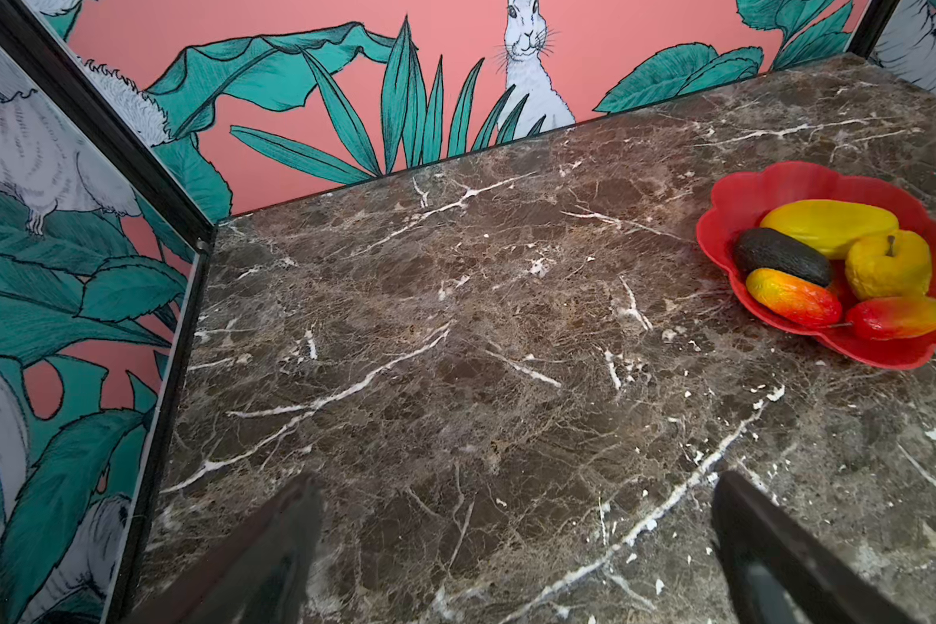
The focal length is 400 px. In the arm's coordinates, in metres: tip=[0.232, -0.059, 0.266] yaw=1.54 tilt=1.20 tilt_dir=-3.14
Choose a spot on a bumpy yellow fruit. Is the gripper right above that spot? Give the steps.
Bumpy yellow fruit: at (889, 267)
Where the gripper would land: (541, 596)
Gap right in the picture: about 0.331 m
Gap up in the picture: about 0.213 m
Picture right, in the arm's axes = (cos(yaw), sin(yaw)) = (cos(1.54), sin(1.54)) = (0.031, 1.000)
Picture up, in the arm's axes = (-sin(yaw), cos(yaw)) = (-1.000, 0.031)
Move = gap right * picture right + gap up * picture up = 0.331 * (0.031, 1.000) + 0.213 * (-1.000, 0.031) = (-0.203, 0.338) m
Target = tip + move = (0.232, -0.059) + (-0.203, 0.338) = (0.029, 0.279) m
Distance to move = sqrt((-0.203)^2 + 0.338^2) = 0.394 m
Lined up (within 0.02 m)? 0.394 >= 0.02, so no
